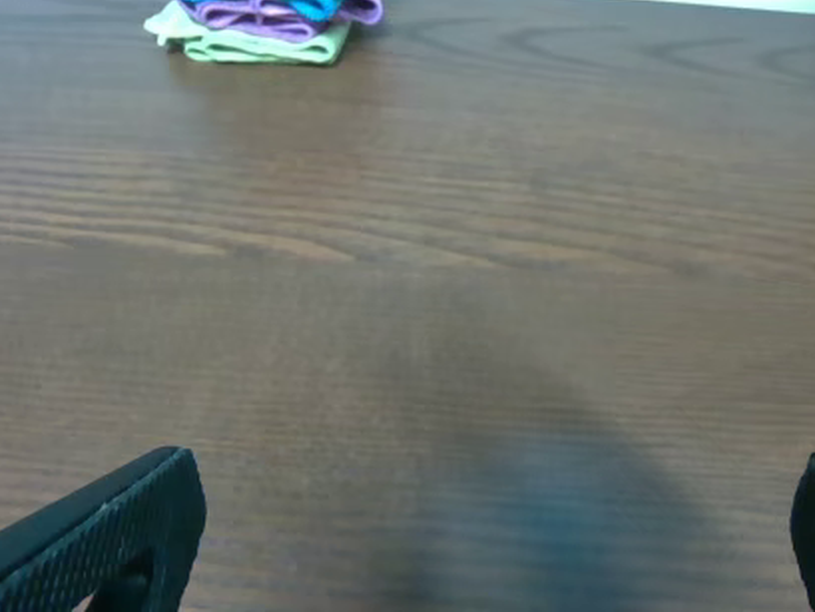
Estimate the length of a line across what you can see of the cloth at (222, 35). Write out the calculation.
True size ≈ 13.8 cm
Edge pixels: (144, 26), (340, 49)
Size in pixels = sqrt((340 - 144)^2 + (49 - 26)^2) = 197 px
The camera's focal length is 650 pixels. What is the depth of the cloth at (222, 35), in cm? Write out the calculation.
Distance from the camera = focal length * true size / size in pixels = 650 * 13.8 / 197 = 45.5 cm
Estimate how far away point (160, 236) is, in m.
0.321
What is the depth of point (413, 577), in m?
0.216
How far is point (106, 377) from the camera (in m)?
0.261
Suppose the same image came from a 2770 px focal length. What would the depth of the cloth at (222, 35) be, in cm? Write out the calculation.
Distance from the camera = focal length * true size / size in pixels = 2770 * 13.8 / 197 = 194.0 cm
